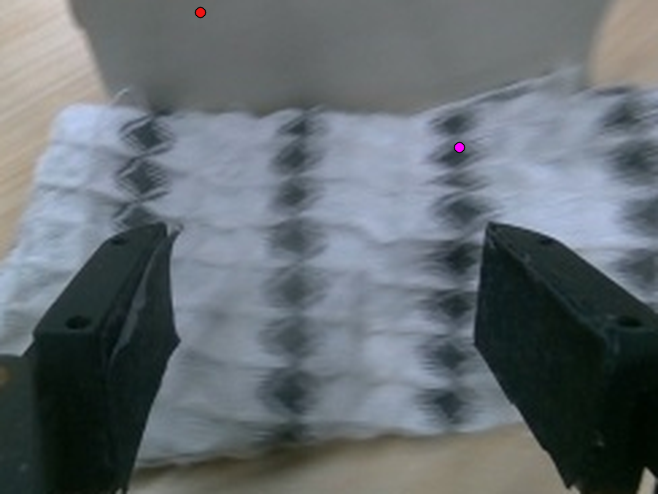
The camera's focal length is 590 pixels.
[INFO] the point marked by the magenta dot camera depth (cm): 13.8
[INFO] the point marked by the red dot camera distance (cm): 12.2
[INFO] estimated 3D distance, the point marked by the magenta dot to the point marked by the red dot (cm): 6.5
